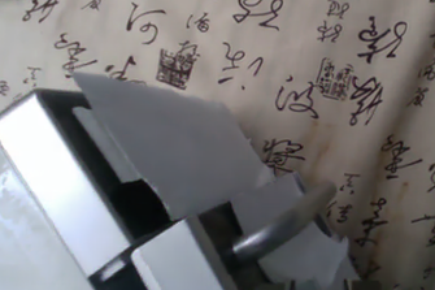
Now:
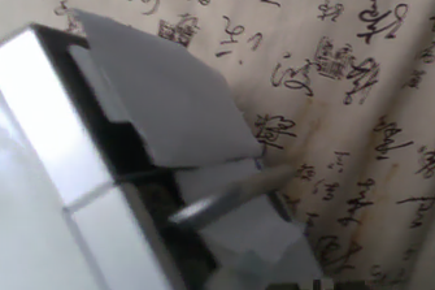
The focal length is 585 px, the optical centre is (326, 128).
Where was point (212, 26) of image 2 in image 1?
[212, 53]
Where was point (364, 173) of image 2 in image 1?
[375, 193]
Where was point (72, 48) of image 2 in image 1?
[75, 110]
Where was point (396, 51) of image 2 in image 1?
[398, 70]
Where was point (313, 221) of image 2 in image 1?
hidden
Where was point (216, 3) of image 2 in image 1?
[215, 29]
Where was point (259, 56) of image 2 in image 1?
[261, 81]
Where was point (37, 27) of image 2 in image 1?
[39, 93]
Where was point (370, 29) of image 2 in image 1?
[371, 48]
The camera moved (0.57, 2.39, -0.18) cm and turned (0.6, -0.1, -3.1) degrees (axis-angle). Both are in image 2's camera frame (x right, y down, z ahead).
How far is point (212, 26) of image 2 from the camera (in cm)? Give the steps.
In image 1: (212, 53)
Lens distortion: small
With the camera's turn undone = (212, 53) rotated by (-0.6, 0.1, 3.1) degrees = (217, 53)
Disparity in y = 53 - 26 = 27 px
Pixels from centre = 53 - 128 = -75 px
Depth = (focal length * move down - pixels from centre * move ahead) / disparity = (585 * 2.39 - (-75) * (-0.18)) / 27 = (1398.15 - 13.5) / 27 = 1384.65 / 27 = 51.3 cm
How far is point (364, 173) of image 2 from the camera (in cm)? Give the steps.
In image 1: (375, 193)
Lens distortion: small
With the camera's turn undone = (375, 193) rotated by (-0.6, 0.1, 3.1) degrees = (372, 202)
Disparity in y = 202 - 173 = 29 px
Pixels from centre = 202 - 128 = 74 px
Depth = (focal length * move down - pixels from centre * move ahead) / disparity = (585 * 2.39 - 74 * (-0.18)) / 29 = (1398.15 - (-13.32)) / 29 = 1411.47 / 29 = 48.7 cm
